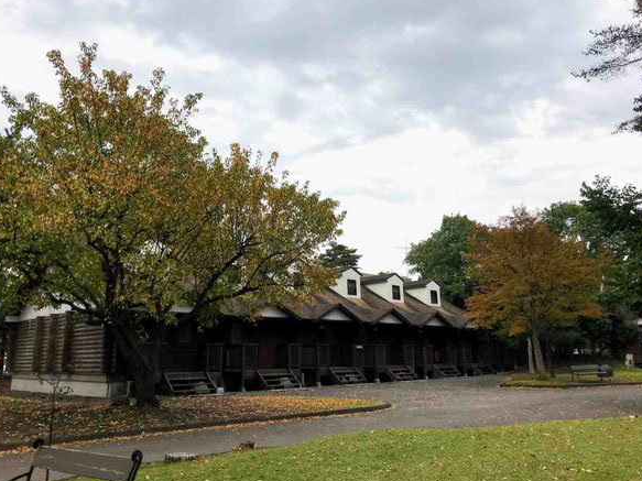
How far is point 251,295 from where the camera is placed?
19.7m

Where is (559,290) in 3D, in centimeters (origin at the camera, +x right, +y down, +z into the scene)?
(1237, 257, 2755)

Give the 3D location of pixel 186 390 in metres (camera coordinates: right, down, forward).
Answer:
(-6.18, 6.89, 24.36)

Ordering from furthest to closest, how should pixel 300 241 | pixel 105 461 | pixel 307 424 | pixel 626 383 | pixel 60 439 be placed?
1. pixel 626 383
2. pixel 300 241
3. pixel 307 424
4. pixel 60 439
5. pixel 105 461

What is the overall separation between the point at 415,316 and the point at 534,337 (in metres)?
10.2

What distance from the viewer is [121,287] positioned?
1467 centimetres

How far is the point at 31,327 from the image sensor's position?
99.4 feet

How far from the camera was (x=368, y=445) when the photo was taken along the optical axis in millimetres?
9599

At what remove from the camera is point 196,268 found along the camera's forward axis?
15937 mm

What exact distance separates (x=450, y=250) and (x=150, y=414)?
143 feet

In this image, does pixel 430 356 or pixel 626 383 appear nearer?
pixel 626 383

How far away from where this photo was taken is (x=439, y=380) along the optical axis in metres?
34.4

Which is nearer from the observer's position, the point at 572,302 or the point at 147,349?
the point at 147,349

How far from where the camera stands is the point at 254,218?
653 inches

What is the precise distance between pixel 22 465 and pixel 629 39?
15.3 metres

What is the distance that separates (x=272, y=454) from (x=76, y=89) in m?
11.0

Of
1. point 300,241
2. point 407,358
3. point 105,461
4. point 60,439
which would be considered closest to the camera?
point 105,461

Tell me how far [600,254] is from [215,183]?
871 inches

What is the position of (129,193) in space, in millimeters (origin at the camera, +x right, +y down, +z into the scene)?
(-4830, -1193, 13373)

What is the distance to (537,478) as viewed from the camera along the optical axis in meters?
7.23

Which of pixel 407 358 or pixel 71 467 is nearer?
pixel 71 467

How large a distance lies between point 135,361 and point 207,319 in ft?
12.2

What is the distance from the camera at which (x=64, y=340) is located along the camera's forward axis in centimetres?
2615
